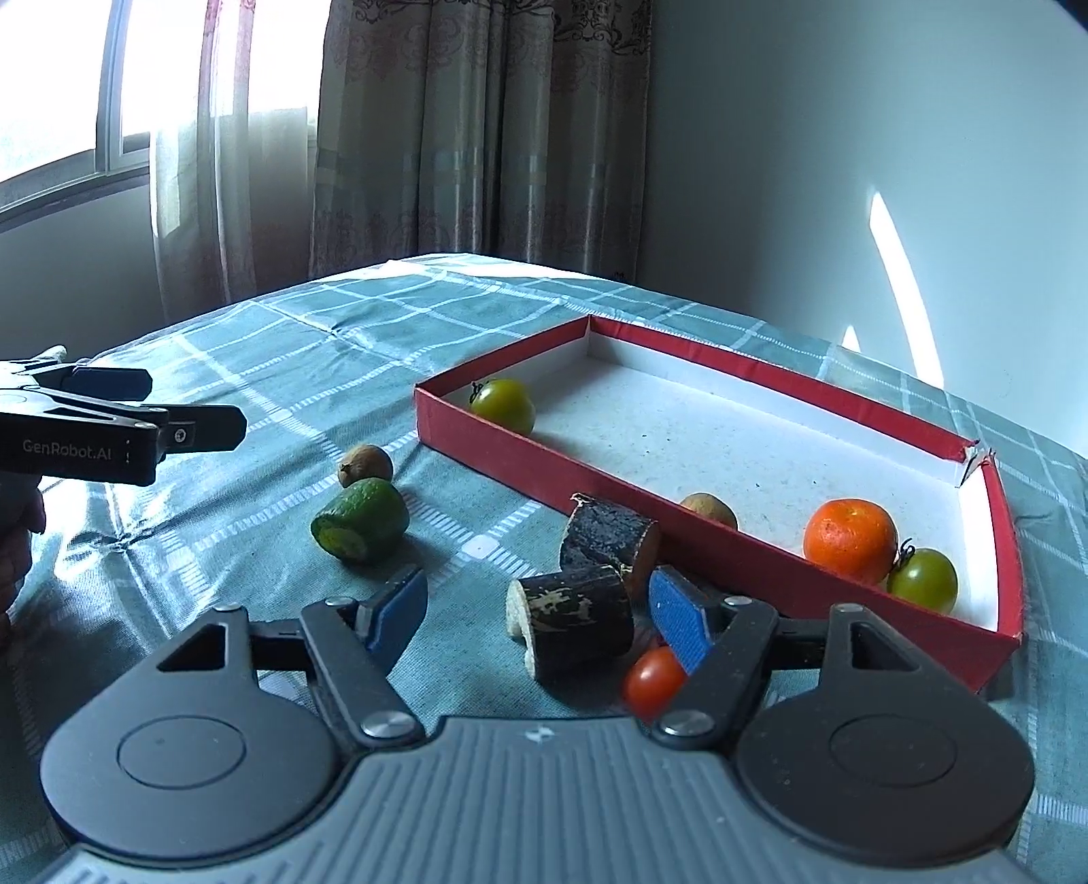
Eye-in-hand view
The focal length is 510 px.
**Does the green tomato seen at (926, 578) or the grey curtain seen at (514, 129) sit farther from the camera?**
the grey curtain

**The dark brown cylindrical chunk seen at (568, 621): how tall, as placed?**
approximately 32 mm

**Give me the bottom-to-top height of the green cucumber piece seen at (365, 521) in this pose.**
approximately 27 mm

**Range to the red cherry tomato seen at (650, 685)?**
approximately 140 mm

